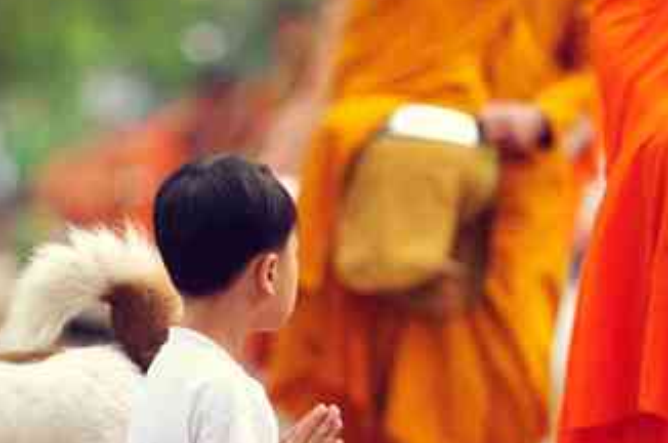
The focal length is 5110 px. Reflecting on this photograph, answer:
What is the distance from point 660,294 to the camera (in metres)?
11.8

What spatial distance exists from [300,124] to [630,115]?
29.7 feet

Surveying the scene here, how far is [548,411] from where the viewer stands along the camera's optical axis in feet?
53.9

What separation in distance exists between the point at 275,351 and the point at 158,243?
7192mm

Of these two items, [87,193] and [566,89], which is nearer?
[566,89]

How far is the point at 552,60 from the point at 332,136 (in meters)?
0.83

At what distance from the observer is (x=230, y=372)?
31.0ft

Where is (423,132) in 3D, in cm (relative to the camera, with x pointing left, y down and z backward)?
(-28, -28, -1583)

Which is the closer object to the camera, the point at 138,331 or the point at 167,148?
the point at 138,331

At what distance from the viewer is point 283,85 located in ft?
90.6

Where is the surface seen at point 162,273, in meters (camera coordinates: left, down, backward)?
(0.36, 0.11, -10.79)

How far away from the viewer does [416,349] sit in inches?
647

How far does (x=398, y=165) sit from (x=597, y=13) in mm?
2795

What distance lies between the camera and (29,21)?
7741 centimetres

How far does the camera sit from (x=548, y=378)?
16.6 metres

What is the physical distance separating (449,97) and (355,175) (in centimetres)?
47

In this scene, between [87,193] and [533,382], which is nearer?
[533,382]

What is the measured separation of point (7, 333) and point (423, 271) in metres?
4.83

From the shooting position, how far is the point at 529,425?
16.4m

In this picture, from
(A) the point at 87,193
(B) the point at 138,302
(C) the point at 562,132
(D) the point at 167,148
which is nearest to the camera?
(B) the point at 138,302

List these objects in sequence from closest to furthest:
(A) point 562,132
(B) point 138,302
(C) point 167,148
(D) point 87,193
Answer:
(B) point 138,302 < (A) point 562,132 < (C) point 167,148 < (D) point 87,193

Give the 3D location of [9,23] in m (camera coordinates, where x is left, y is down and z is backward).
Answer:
(4.88, -2.97, -76.77)

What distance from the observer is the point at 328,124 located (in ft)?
53.9
